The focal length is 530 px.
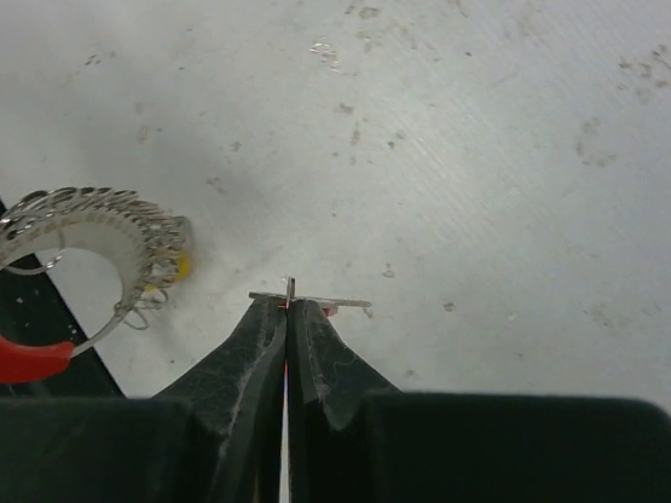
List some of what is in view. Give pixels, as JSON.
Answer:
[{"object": "keyring", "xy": [91, 214]}]

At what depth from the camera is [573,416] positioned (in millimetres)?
35

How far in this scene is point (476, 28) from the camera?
287 mm

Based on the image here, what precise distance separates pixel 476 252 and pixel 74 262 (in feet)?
0.811

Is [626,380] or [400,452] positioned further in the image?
[626,380]

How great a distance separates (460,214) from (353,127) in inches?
3.00

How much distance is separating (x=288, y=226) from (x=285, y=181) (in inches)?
1.03

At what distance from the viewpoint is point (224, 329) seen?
0.311m

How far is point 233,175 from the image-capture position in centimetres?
30.9

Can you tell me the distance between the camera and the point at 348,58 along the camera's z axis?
29.8cm

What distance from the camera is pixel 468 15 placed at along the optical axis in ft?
0.945

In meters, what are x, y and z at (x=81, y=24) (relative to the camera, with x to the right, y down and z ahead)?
(-0.165, -0.147, 0.325)

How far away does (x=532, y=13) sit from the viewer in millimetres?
283

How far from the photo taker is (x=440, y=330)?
291 mm

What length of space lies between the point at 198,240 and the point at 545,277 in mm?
195

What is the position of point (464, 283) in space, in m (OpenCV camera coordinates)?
(0.069, 0.017, 0.289)

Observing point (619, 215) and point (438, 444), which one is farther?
point (619, 215)

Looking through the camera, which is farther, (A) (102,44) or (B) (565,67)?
(A) (102,44)
